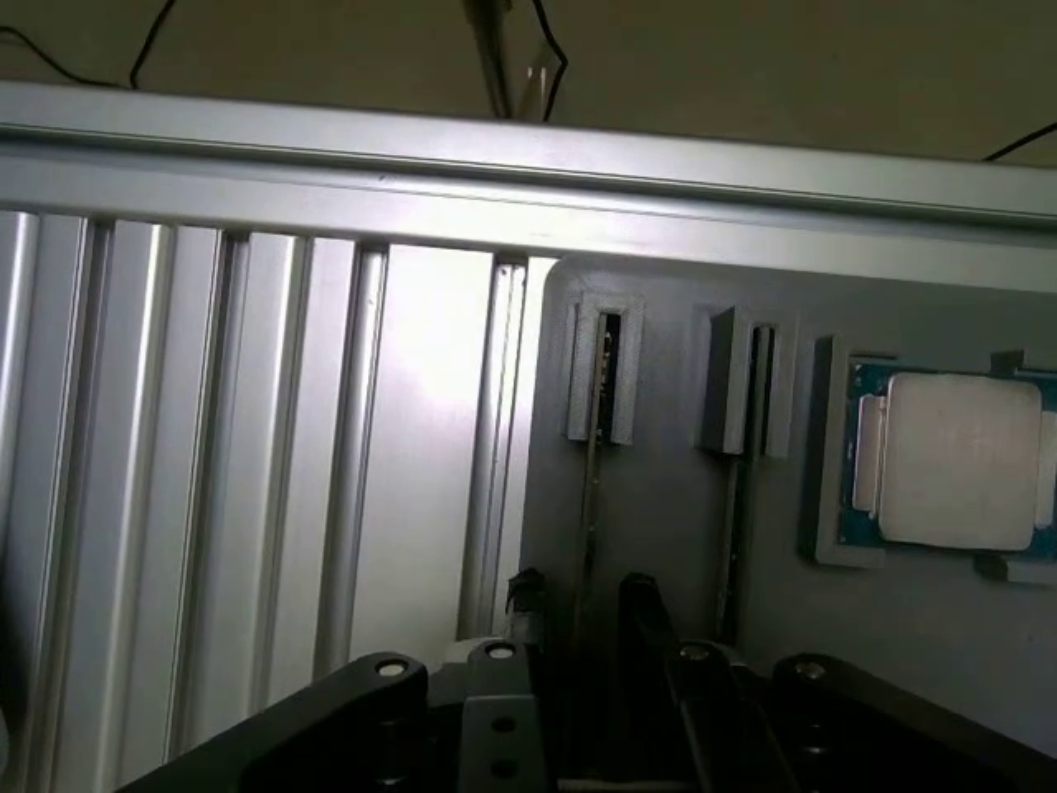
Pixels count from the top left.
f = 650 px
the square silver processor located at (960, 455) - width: 4 cm
